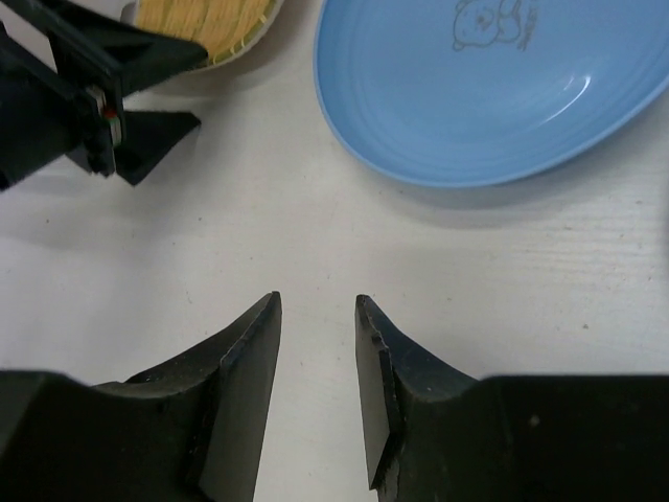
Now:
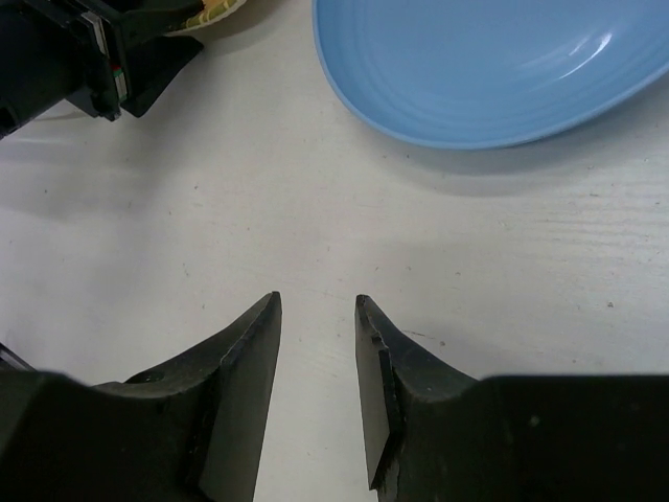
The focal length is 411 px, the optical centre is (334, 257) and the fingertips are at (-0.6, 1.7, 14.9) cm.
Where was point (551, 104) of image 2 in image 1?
[535, 144]
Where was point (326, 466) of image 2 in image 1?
[327, 484]
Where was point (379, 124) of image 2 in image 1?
[375, 164]
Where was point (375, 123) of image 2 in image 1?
[372, 163]
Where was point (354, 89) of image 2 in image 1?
[352, 131]
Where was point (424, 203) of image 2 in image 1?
[417, 235]
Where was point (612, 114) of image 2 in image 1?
[586, 154]
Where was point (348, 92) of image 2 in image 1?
[346, 134]
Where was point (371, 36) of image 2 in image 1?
[367, 82]
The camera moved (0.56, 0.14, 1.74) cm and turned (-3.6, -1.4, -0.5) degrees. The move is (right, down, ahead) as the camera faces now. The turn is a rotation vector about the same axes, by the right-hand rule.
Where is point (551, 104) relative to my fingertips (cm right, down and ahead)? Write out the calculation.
In image 1: (535, 144)
Lens distortion: too large to triangulate
Estimated depth ≈ 16.9 cm
Right of the camera = (x - centre x) * depth / focal length = (551 - 334) * 16.9 / 411 = 8.9 cm
Down from the camera = (y - centre y) * depth / focal length = (104 - 257) * 16.9 / 411 = -6.3 cm
Offset = (right, down, depth) - fingertips = (8.9, -6.3, 16.9) - (-0.6, 1.7, 14.9) = (9.5, -8.0, 2.0) cm
If I closed now, would that point be between the fingertips? no
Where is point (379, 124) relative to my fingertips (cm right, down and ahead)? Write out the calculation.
In image 1: (375, 164)
Lens distortion: small
Without the rotation = (375, 164) rotated by (3.6, 1.4, 0.5) degrees = (387, 137)
Disparity in y = 137 - 124 = 13 px
Pixels from centre = 137 - 257 = -120 px
Depth = (focal length * move down - pixels from centre * move ahead) / disparity = (411 * 0.14 - (-120) * 1.74) / 13 = (57.54 - (-208.8)) / 13 = 266.34 / 13 = 20.5 cm
Right of the camera = (x - centre x) * depth / focal length = (379 - 334) * 20.5 / 411 = 2.2 cm
Down from the camera = (y - centre y) * depth / focal length = (124 - 257) * 20.5 / 411 = -6.6 cm
Offset = (right, down, depth) - fingertips = (2.2, -6.6, 20.5) - (-0.6, 1.7, 14.9) = (2.8, -8.3, 5.6) cm
If I closed now, would that point be between the fingertips? no
